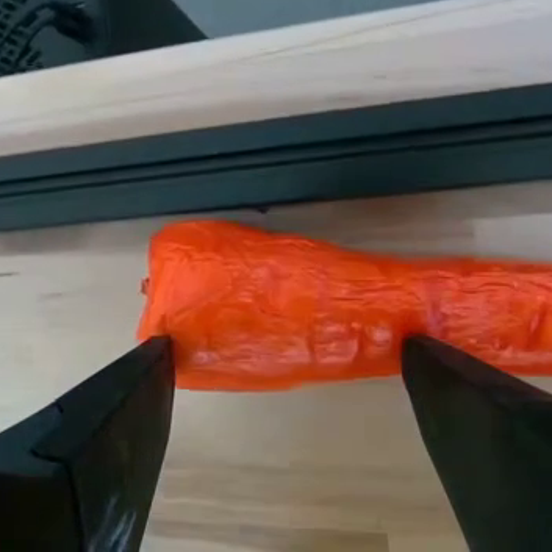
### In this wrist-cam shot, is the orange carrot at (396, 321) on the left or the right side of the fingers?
Right

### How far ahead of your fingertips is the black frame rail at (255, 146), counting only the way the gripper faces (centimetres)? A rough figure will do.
3 centimetres

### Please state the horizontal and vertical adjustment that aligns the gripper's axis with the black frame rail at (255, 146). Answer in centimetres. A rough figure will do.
Left 1 centimetre; up 4 centimetres

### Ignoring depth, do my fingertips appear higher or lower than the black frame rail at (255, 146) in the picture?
Lower

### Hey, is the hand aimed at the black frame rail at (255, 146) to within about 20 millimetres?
No

